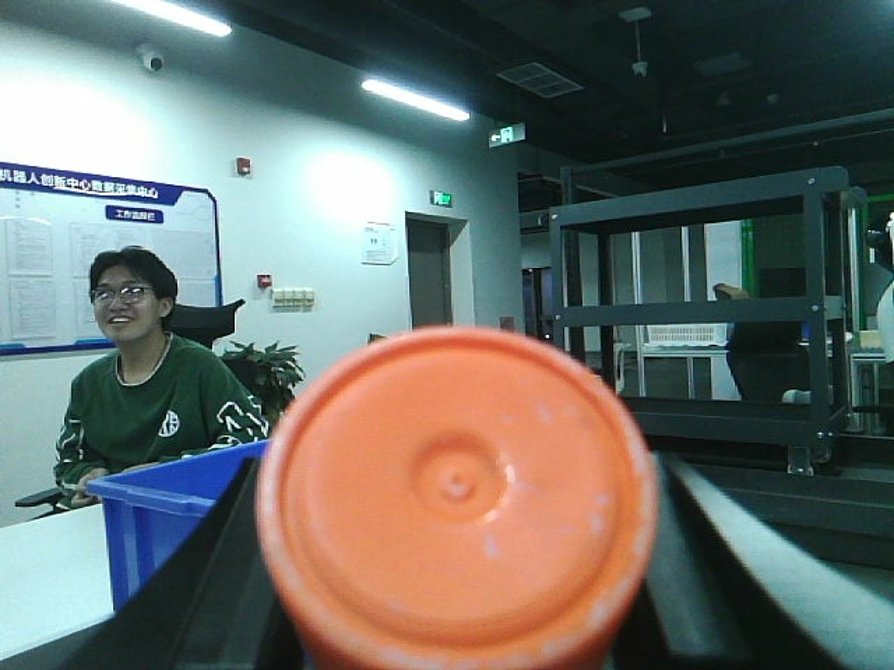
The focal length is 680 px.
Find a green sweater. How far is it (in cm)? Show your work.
Position in the image: (190, 411)
Opposite edges: (61, 433), (236, 381)
Size in pixels = √((236 - 61)² + (433 - 381)²) = 183 px
Physical size ≈ 51.9 cm
Depth = focal length × physical size / size in pixels = 680 × 51.9 / 183 = 192.9 cm
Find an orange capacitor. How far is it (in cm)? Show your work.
Position in the image: (457, 508)
Opposite edges: (257, 498), (655, 498)
Size in pixels = 655 - 257 = 398 px
Physical size ≈ 4.8 cm
Depth = focal length × physical size / size in pixels = 680 × 4.8 / 398 = 8.2 cm
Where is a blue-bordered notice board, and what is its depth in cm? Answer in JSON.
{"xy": [63, 217], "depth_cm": 341.7}
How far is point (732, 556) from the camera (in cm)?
8.1
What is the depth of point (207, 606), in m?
0.08
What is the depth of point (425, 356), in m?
0.09
